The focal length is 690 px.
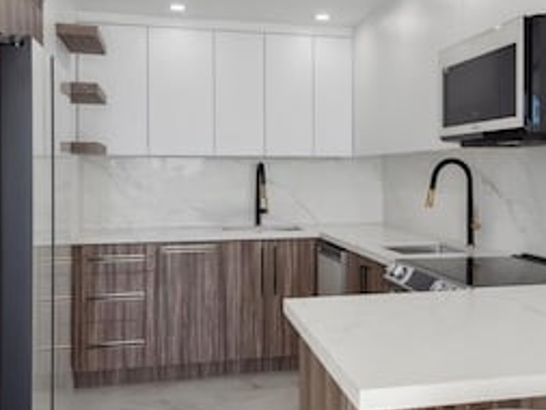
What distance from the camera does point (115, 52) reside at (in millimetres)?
4559

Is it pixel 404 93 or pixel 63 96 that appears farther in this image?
pixel 404 93

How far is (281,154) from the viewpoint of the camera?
15.7 ft

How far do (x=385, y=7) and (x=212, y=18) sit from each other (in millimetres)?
1203

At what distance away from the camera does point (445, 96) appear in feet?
9.67

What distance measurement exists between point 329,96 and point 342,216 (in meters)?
0.92

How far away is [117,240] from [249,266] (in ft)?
2.63

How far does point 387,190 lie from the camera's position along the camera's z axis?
5017 mm

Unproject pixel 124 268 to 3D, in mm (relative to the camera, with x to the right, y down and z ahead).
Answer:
(-861, 371, 4245)

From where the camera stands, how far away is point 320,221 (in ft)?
16.7

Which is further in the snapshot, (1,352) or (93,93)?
(93,93)

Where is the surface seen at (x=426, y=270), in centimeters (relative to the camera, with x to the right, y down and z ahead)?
(61, 26, 266)

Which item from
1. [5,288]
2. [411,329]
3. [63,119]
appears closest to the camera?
[411,329]

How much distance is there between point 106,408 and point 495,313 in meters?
2.74

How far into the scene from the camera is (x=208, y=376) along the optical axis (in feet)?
14.7

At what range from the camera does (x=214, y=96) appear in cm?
468

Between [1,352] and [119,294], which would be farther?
[119,294]

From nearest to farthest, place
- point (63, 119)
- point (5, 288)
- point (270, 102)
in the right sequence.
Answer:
point (5, 288)
point (63, 119)
point (270, 102)

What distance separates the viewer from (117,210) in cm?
487

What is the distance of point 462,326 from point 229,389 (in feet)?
9.18

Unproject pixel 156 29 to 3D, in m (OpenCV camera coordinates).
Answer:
(-0.75, -1.16, 4.61)

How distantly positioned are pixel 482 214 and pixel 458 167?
1.33 feet

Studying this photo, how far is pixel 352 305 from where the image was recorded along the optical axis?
1871mm
